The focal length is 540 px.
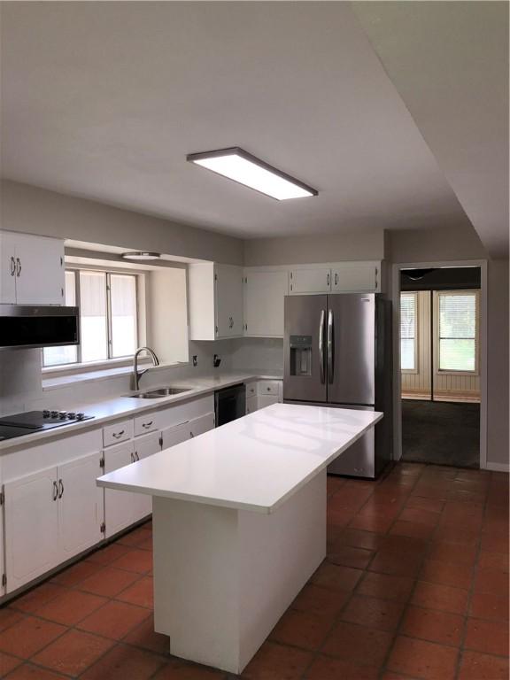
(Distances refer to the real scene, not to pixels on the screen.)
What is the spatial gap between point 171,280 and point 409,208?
2471mm

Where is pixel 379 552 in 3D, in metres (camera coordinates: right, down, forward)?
(0.80, 1.38, 3.52)

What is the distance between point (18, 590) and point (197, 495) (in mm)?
1638

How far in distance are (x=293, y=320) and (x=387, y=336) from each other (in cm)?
95

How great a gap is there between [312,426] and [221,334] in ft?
8.23

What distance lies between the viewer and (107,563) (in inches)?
133

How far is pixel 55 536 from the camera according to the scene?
319cm

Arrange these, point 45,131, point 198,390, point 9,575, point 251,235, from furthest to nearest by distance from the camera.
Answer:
point 251,235 > point 198,390 > point 9,575 > point 45,131

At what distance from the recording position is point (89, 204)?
12.6ft

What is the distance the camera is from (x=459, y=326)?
908 cm

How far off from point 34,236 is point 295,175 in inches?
65.3

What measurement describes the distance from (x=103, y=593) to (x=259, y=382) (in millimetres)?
3018

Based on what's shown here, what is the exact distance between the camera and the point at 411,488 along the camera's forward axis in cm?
478

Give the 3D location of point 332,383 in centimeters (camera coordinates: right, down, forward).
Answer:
(73, 41, 512)

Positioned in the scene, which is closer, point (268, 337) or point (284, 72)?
point (284, 72)

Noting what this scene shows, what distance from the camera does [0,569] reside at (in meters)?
2.85

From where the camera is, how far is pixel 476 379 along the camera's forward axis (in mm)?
9195

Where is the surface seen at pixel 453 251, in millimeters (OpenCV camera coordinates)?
(1923, -852, 5258)

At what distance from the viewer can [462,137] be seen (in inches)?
64.0

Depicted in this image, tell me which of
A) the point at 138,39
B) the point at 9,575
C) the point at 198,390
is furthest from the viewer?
the point at 198,390

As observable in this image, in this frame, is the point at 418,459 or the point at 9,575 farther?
the point at 418,459

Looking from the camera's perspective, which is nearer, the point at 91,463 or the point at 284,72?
the point at 284,72

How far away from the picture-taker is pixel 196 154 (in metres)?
2.70
